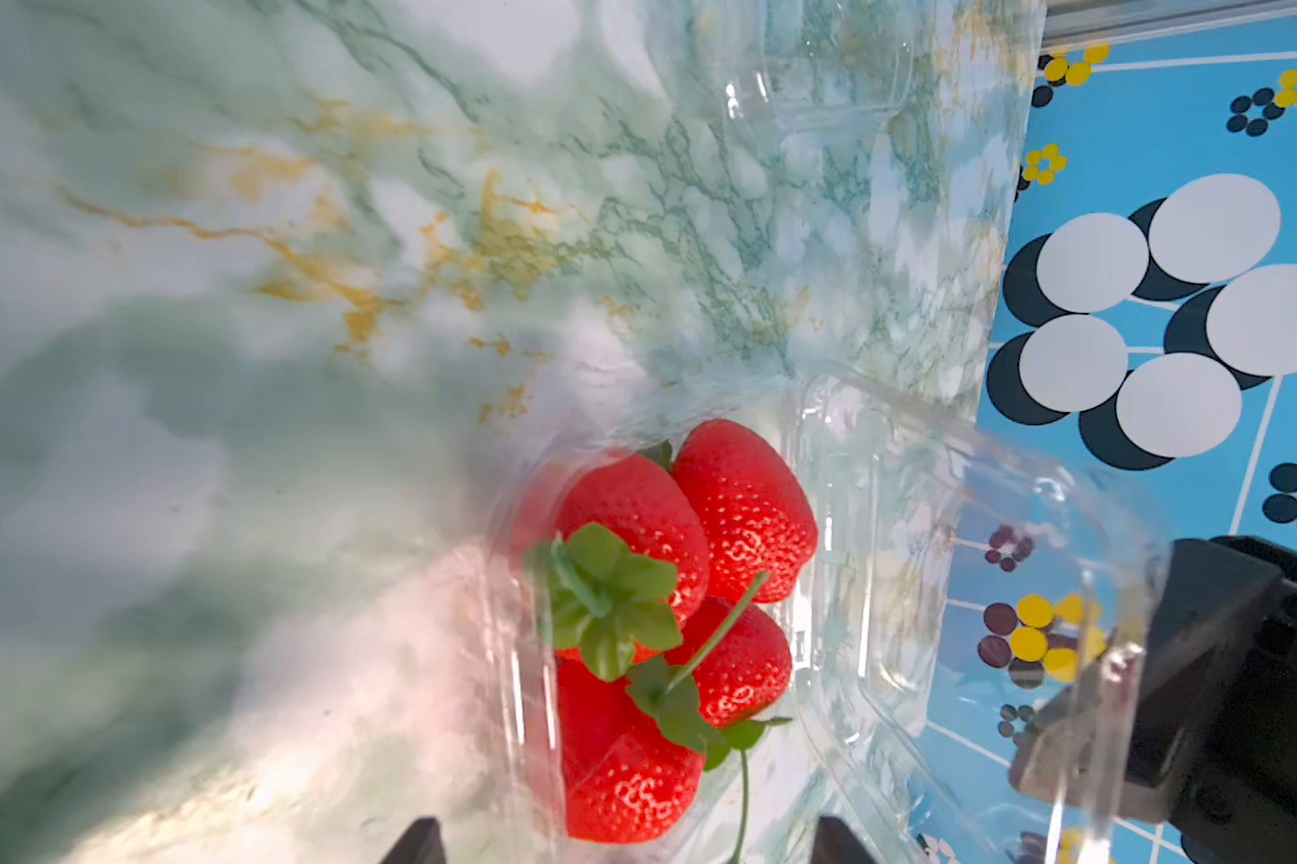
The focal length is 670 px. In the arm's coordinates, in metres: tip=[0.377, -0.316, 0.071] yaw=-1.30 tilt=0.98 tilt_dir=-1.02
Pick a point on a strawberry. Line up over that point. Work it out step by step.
Strawberry: pixel (739, 487)
Spot straight below the gripper: (382, 725)
Offset right in the image ≈ 0.077 m
Offset up in the image ≈ 0.031 m
Image right, in the arm's axes = (cos(yaw), sin(yaw)) = (cos(-1.30), sin(-1.30)) = (0.267, -0.964)
Image up, in the arm's axes = (-sin(yaw), cos(yaw)) = (0.964, 0.267)
Move = offset right × image right + offset up × image up = 0.077 × (0.267, -0.964) + 0.031 × (0.964, 0.267) = (0.050, -0.066) m
Target = tip + move = (0.377, -0.316) + (0.050, -0.066) = (0.427, -0.382) m
Length of the move = √(0.050² + (-0.066)²) = 0.083 m
Lined up already (within 0.02 m)? 0.083 ≥ 0.02, so no
